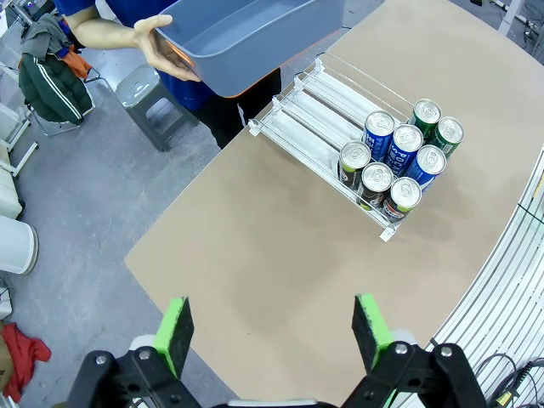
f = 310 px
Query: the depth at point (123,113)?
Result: It's 76.7 inches away.
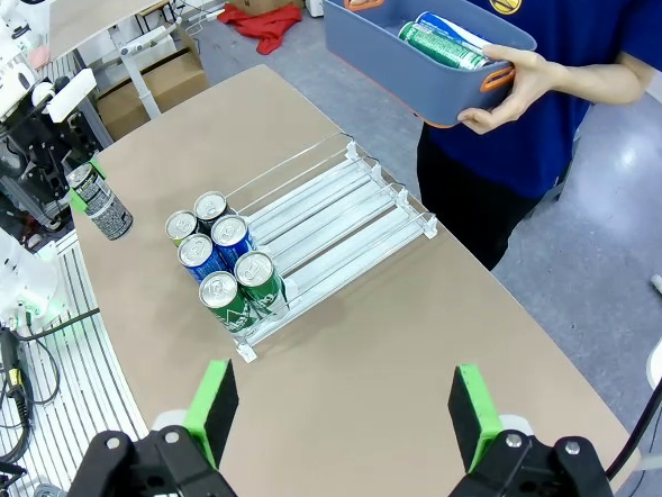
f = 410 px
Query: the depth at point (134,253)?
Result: It's 28.0 inches away.
